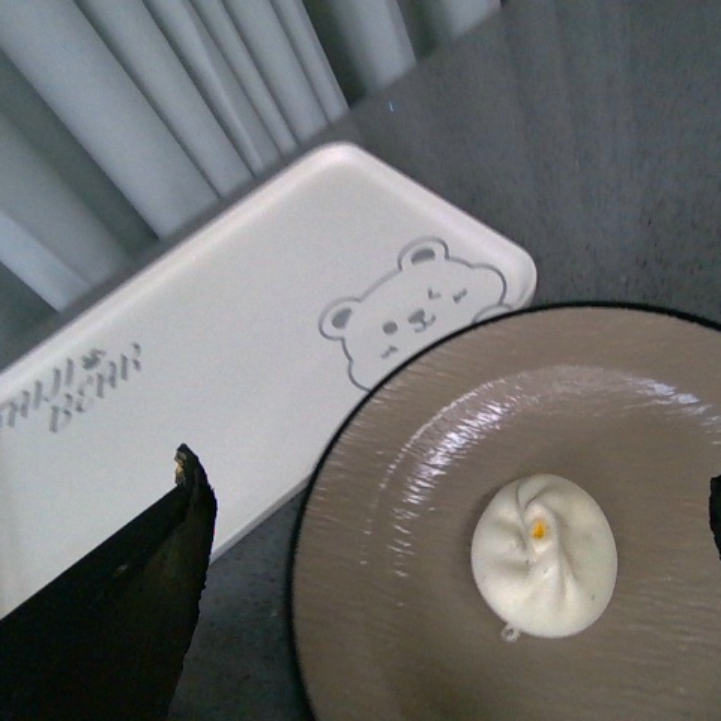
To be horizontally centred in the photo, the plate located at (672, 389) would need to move left.
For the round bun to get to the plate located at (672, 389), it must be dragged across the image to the right.
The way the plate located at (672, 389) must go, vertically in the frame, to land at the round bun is down.
